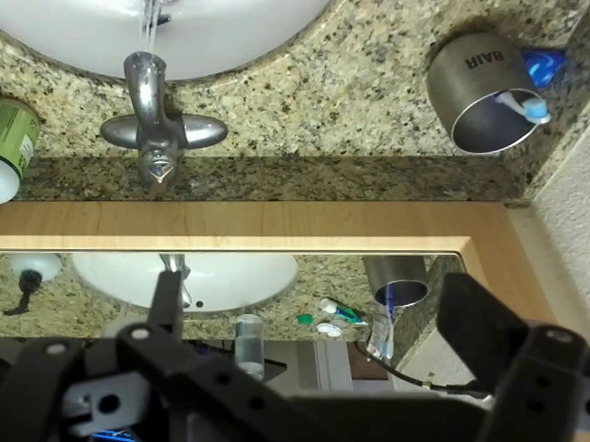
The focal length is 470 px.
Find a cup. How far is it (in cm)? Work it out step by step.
Position in the image: (477, 78)
Endpoints: (456, 37), (509, 148)
Size in the image = √((509 − 456)² + (148 − 37)²) = 123 px
True size ≈ 12.3 cm
Distance from the camera = focal length × true size ÷ size in the image = 470 × 12.3 ÷ 123 = 47.0 cm
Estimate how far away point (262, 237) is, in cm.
54.9
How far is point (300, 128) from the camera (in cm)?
59.6
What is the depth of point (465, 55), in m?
0.454
